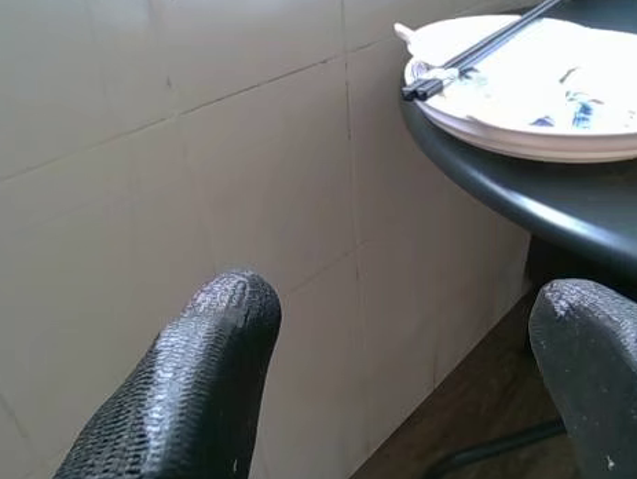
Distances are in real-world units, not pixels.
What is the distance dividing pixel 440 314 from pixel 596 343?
0.82 metres

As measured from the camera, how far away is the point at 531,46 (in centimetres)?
42.2

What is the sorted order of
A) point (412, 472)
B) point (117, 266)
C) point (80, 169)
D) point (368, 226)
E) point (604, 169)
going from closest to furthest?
point (604, 169) → point (80, 169) → point (117, 266) → point (368, 226) → point (412, 472)

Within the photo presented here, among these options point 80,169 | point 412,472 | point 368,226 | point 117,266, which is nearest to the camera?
point 80,169

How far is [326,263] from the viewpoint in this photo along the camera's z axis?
62.1 cm

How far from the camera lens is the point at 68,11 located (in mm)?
340

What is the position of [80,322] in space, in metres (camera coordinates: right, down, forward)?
(-0.175, 0.062, 0.428)

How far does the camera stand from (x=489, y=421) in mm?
914

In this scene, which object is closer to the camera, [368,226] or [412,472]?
[368,226]

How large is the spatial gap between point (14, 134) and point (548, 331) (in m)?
0.34

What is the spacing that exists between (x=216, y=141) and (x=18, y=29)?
0.517 ft

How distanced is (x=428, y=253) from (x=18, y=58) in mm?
573

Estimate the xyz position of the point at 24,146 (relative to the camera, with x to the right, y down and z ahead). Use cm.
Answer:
(-17.7, -5.6, 35.3)

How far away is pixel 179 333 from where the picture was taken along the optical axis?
0.254 ft

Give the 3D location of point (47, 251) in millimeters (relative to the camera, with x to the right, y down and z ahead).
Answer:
(-180, 8, 389)

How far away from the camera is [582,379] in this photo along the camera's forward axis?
0.08 metres

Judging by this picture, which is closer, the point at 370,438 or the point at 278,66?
the point at 278,66

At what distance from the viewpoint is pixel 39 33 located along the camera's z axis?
334 millimetres

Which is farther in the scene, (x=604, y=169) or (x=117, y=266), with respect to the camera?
(x=117, y=266)

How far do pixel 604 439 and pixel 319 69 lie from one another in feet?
1.52

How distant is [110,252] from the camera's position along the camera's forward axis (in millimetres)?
423

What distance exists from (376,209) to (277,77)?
0.23 meters

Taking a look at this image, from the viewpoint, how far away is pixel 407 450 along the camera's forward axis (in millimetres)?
894
